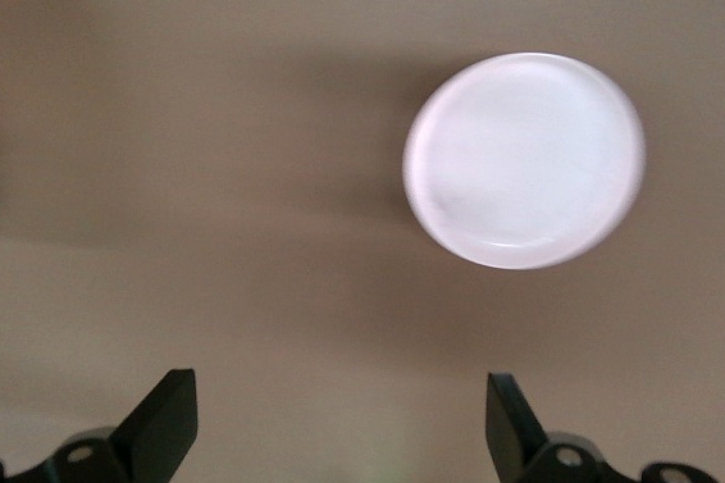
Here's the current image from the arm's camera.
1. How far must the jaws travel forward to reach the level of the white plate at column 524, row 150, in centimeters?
26.0
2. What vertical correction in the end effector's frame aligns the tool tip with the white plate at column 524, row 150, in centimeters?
up: 7.5
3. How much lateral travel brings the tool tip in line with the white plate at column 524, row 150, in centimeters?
right: 13.5
